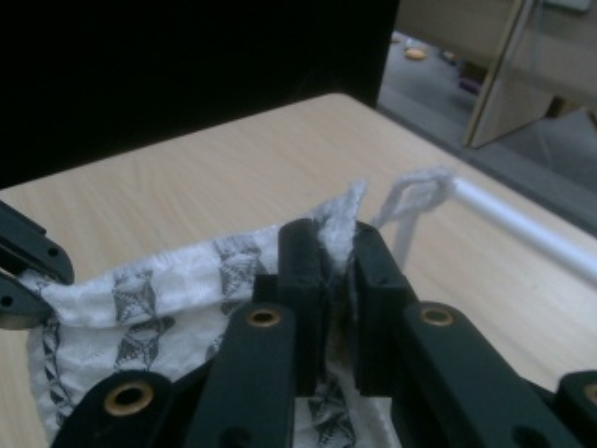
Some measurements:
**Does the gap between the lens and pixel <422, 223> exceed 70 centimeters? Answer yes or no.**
No

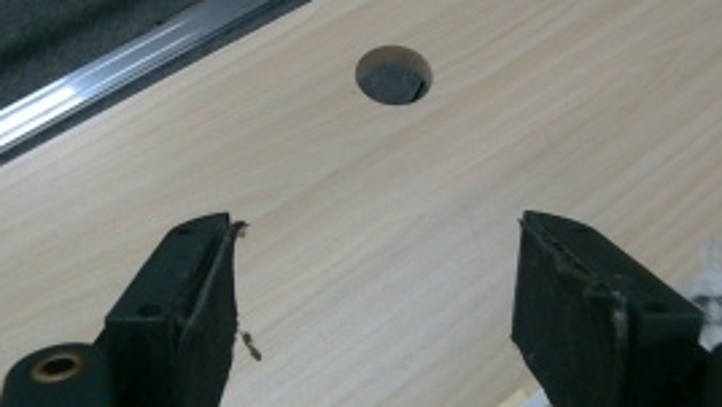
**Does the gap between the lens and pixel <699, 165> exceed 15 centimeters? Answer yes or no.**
Yes

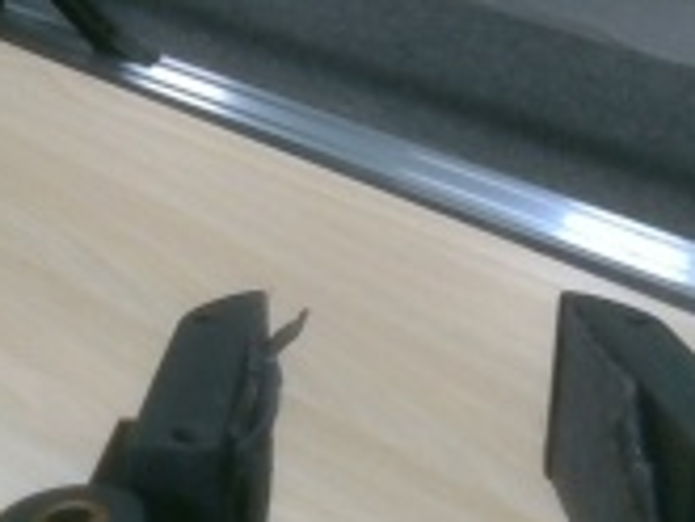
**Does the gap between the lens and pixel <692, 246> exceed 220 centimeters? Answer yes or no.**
No

